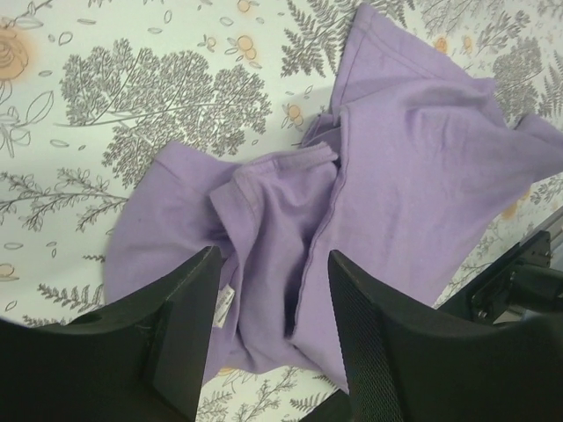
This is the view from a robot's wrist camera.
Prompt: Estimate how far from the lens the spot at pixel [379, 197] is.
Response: 25.0 cm

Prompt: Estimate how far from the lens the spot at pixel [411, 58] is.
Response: 31.5 cm

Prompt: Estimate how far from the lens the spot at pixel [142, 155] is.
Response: 21.6 cm

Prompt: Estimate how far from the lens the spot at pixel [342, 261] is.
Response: 12.5 cm

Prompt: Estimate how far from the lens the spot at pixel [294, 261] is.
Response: 23.2 cm

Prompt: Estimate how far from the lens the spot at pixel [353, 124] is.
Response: 23.1 cm

